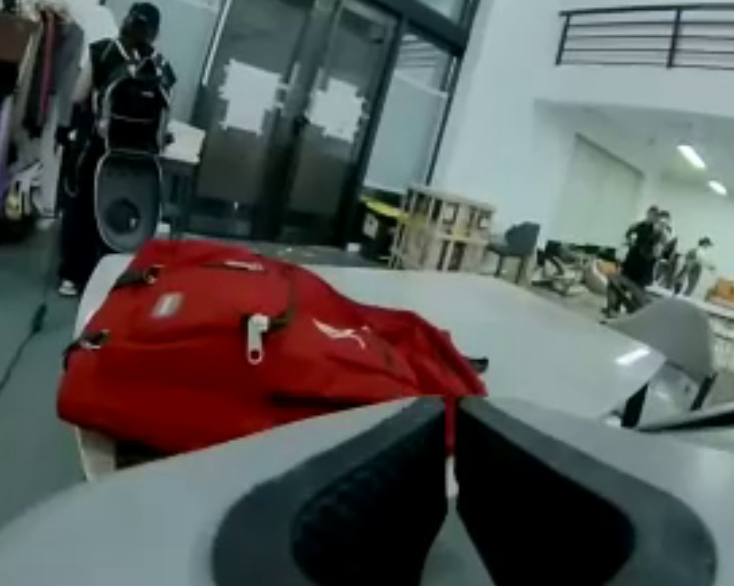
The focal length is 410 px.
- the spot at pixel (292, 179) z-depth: 3.69 metres
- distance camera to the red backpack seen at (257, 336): 0.36 metres
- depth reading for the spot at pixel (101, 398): 0.32 metres
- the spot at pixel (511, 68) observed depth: 4.02 metres
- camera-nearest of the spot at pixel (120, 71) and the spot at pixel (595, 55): the spot at pixel (120, 71)
